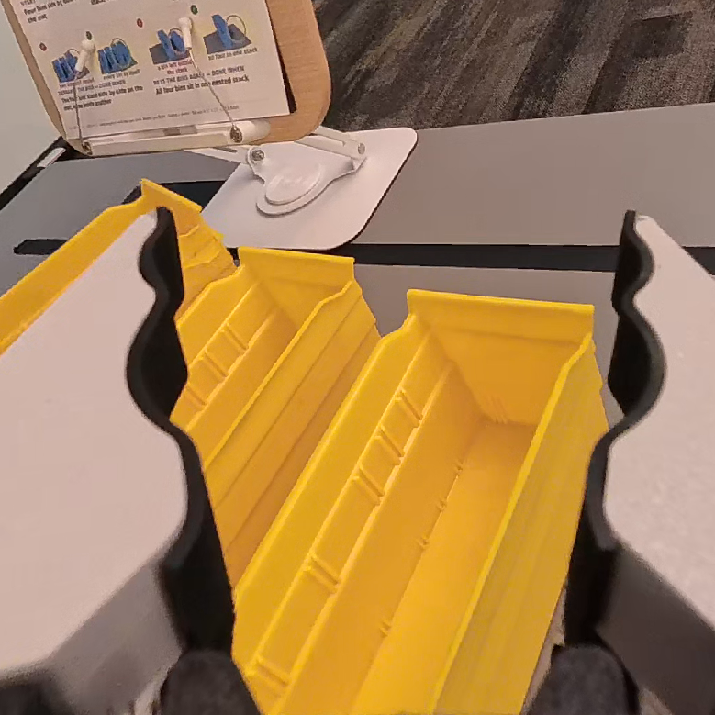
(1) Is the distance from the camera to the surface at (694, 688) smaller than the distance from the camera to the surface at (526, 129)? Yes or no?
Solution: yes
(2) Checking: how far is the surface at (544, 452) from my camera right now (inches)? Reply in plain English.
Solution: I'd estimate 12.1 inches.
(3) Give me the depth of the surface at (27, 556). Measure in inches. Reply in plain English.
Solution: About 2.9 inches from the camera.
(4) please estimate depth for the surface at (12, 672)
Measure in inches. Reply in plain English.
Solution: About 2.6 inches.
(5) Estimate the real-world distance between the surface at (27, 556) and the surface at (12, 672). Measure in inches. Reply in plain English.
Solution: Looks like 0.4 inches.
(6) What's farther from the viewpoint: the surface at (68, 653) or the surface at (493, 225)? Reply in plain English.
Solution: The surface at (493, 225) is farther.
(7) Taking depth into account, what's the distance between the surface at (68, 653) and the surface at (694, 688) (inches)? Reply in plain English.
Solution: Just about 2.1 inches.
